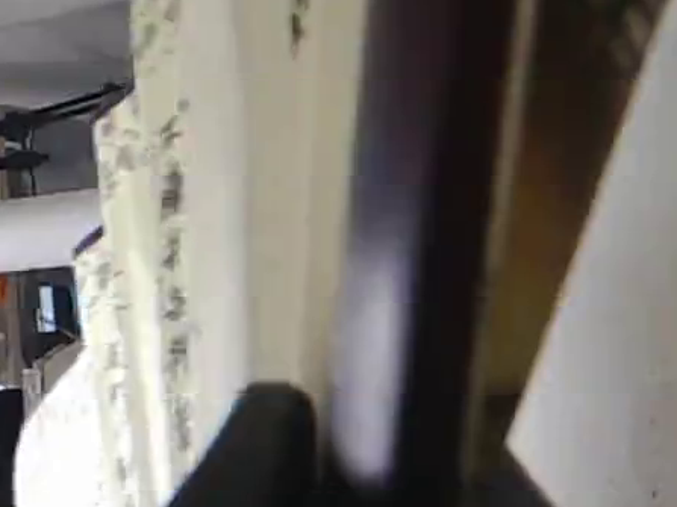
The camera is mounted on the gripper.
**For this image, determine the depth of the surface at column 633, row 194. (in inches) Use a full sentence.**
Measured from the camera, the surface at column 633, row 194 is 12.8 in away.

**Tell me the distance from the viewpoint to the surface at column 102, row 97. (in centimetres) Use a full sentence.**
Along the camera's viewing axis, the surface at column 102, row 97 is 317.0 cm out.

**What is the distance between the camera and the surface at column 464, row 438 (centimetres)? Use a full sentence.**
The range from the camera to the surface at column 464, row 438 is 9.0 cm.

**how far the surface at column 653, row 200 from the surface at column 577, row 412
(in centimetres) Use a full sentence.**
The distance of the surface at column 653, row 200 from the surface at column 577, row 412 is about 7.6 cm.

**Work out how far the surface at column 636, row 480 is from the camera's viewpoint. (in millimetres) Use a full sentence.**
Along the camera's viewing axis, the surface at column 636, row 480 is 340 mm out.

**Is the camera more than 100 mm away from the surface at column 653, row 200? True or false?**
True

